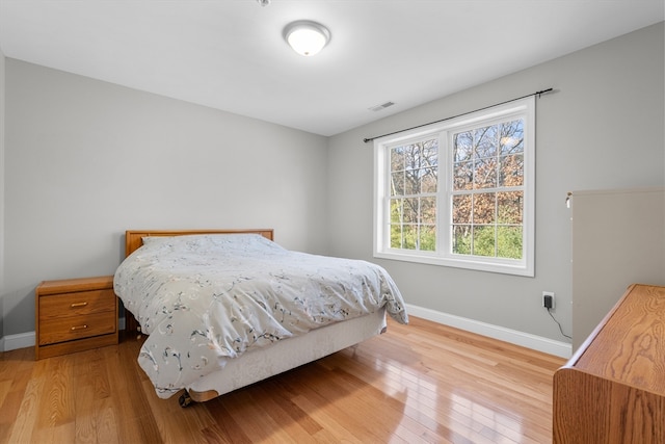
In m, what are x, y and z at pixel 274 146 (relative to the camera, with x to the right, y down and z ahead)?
(-0.80, -1.05, 4.12)

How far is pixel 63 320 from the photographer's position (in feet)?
7.86

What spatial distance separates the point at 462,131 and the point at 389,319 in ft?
7.18

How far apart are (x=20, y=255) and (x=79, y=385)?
1.42 metres

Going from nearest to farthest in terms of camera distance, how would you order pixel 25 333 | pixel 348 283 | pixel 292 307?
pixel 292 307, pixel 348 283, pixel 25 333

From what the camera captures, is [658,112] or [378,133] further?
[378,133]

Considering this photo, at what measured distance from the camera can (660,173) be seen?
2.01 metres

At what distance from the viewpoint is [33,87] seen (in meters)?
2.60

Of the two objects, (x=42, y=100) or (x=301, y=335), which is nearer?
(x=301, y=335)

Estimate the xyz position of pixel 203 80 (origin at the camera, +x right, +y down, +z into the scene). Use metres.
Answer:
(-1.24, -1.36, 2.87)

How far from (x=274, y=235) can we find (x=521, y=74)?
3.25 metres

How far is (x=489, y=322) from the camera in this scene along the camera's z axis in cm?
284

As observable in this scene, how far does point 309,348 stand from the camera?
1.97 m

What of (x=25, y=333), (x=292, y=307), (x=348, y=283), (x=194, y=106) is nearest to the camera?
(x=292, y=307)

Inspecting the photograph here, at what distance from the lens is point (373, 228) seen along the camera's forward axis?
3.96m

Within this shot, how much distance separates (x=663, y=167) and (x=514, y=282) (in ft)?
4.17

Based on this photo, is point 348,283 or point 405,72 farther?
point 405,72

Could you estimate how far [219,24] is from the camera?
2.06 m

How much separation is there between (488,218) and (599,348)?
2.36 metres

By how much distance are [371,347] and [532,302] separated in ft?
4.74

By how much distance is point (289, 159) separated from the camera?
4.27m

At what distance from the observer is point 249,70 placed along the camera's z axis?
268cm

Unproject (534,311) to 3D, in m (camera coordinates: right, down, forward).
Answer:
(1.73, 0.77, 2.56)
